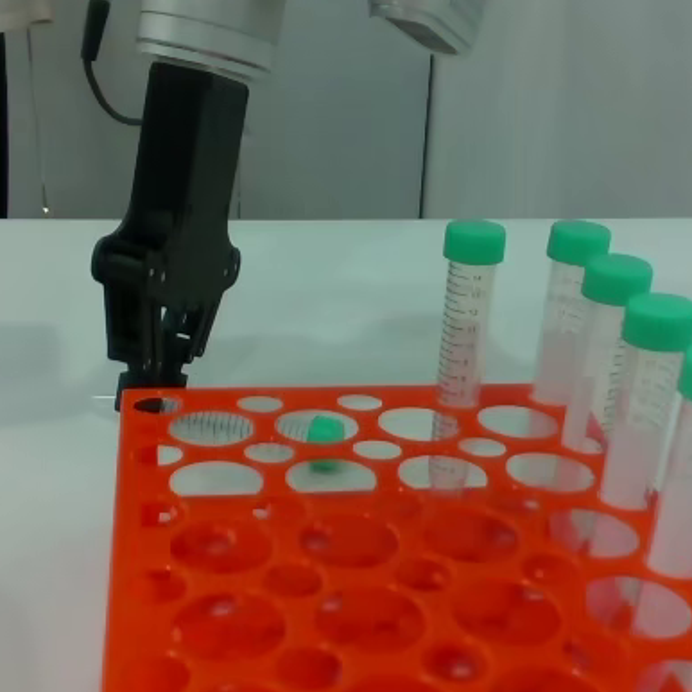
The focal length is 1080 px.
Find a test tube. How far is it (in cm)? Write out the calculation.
Location: (576, 239)
Edge pixels: (539, 400), (584, 221)
Size in pixels = sqrt((584 - 539)**2 + (400 - 221)**2) = 185 px
Real size ~ 6.6 cm
Distance = focal length * real size / size in pixels = 1080 * 6.6 / 185 = 38.5 cm
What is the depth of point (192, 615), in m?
0.28
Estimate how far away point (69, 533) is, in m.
0.41
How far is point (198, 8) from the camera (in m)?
0.42
